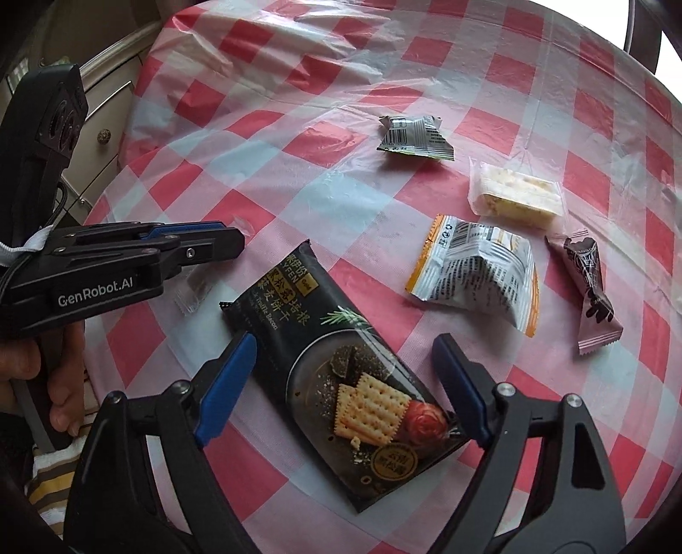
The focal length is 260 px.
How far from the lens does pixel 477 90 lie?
0.215 meters

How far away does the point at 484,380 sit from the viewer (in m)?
0.074

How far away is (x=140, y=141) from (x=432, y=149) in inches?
14.29

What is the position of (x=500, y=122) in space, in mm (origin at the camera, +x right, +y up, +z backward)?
(152, 140, -197)

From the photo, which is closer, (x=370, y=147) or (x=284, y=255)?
(x=284, y=255)

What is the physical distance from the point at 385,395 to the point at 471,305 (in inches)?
2.46

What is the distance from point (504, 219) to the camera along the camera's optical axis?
15.0cm

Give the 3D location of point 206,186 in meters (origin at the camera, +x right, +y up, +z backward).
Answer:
(-0.122, 0.069, -0.200)

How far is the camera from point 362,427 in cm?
9.0

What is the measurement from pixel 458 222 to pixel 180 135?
346 mm

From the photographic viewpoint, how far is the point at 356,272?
14.3cm

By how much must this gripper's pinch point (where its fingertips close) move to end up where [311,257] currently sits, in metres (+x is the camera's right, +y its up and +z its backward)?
(-0.018, 0.041, -0.004)

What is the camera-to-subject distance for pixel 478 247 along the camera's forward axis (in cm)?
11.6

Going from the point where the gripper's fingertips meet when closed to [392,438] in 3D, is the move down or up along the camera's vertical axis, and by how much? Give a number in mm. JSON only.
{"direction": "down", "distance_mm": 32}

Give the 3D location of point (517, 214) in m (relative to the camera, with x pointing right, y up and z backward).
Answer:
(0.112, 0.033, -0.142)

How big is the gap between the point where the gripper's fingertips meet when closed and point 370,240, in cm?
5.8

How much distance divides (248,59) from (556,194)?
14.50 inches

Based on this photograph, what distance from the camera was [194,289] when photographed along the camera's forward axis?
5.89 inches

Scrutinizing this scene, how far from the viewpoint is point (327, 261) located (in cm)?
14.9

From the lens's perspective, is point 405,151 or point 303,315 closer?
point 303,315

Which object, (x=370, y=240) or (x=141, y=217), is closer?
(x=370, y=240)

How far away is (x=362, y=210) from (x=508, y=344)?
11.7 centimetres

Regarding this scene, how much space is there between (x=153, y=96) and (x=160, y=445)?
14.96 inches

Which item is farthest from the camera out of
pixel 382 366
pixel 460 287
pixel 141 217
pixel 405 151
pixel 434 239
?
pixel 141 217

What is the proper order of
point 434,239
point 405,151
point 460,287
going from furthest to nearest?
point 405,151, point 434,239, point 460,287

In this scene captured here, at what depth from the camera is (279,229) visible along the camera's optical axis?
0.539 ft

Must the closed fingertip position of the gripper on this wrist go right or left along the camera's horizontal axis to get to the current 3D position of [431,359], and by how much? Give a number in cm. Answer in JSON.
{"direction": "right", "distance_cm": 4.0}
